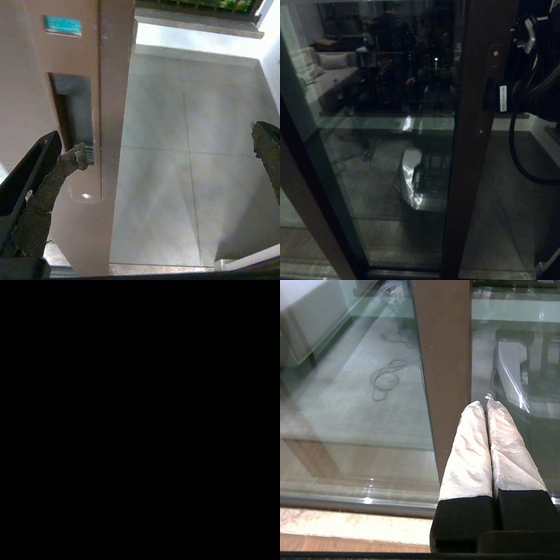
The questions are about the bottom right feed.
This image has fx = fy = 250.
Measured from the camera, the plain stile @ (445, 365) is 41.1 centimeters away.
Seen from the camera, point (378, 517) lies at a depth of 95.8 centimeters.
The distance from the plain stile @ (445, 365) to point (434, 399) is 7.7 centimeters.
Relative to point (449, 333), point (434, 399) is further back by 9.8 centimeters.
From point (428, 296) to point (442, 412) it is 21.5 centimeters.
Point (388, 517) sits 95.3 centimeters from the camera.
